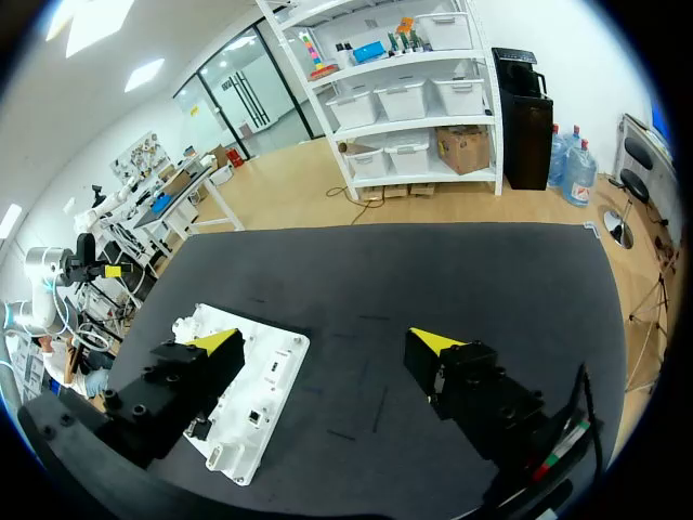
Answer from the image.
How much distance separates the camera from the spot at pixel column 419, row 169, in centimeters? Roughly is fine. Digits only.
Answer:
135
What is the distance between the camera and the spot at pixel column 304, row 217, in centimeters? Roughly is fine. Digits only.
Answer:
178
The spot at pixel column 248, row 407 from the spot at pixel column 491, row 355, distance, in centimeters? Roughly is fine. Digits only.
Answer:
31
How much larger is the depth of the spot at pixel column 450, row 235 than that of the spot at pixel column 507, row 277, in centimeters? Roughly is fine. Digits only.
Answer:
8
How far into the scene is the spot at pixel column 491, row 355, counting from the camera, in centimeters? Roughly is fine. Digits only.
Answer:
6
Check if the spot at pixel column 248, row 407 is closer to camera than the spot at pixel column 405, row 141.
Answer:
Yes.
